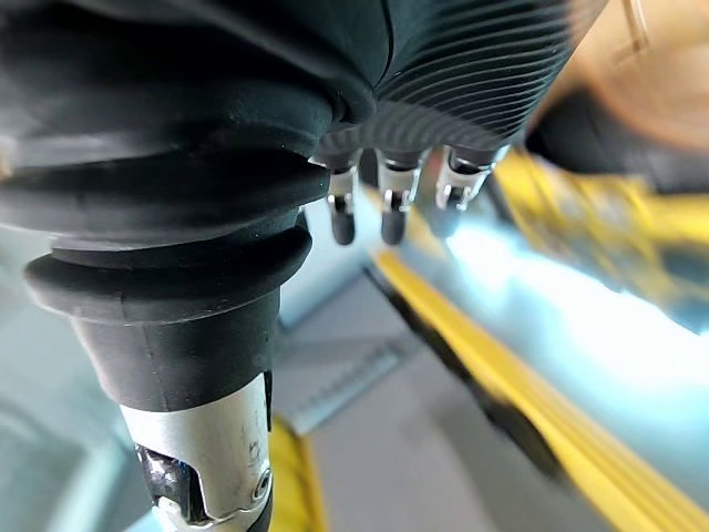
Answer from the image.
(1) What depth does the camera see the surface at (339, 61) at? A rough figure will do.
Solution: 50 millimeters
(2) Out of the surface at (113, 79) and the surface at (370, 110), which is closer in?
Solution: The surface at (113, 79)
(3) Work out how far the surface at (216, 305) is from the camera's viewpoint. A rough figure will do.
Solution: 61 millimeters
